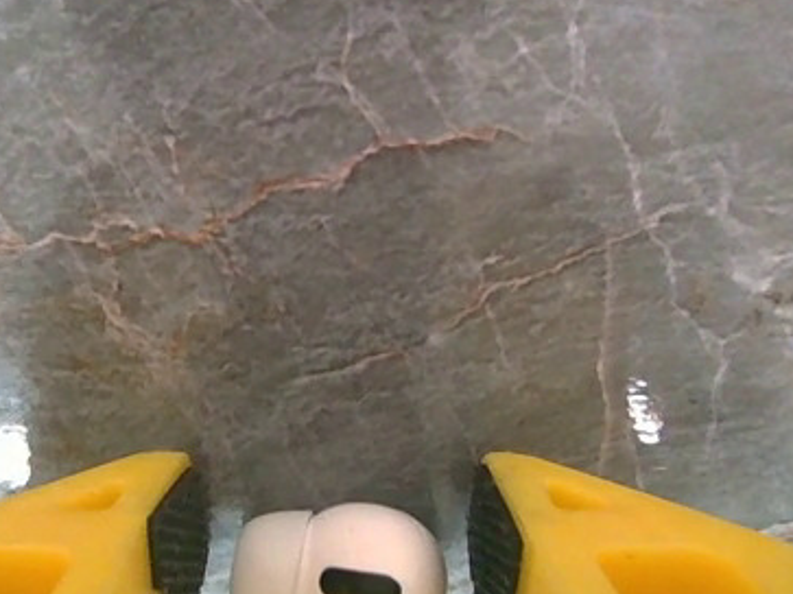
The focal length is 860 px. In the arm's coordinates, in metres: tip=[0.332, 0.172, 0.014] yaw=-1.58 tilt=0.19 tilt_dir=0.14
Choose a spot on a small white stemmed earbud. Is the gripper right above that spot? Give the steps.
Small white stemmed earbud: at (348, 581)
Spot straight below the gripper: (333, 493)
Error right in the image ≈ 0.002 m
Error up in the image ≈ -0.003 m
Image right, in the arm's axes = (cos(yaw), sin(yaw)) = (cos(-1.58), sin(-1.58)) = (-0.009, -1.000)
Image up, in the arm's axes = (-sin(yaw), cos(yaw)) = (1.000, -0.009)
Move = error right × image right + error up × image up = 0.002 × (-0.009, -1.000) + (-0.003) × (1.000, -0.009) = (-0.003, -0.002) m
Target = tip + move = (0.332, 0.172) + (-0.003, -0.002) = (0.329, 0.170) m
Distance to move = √((-0.003)² + (-0.002)²) = 0.004 m
Lined up (within 0.02 m)? 0.004 < 0.02, so yes
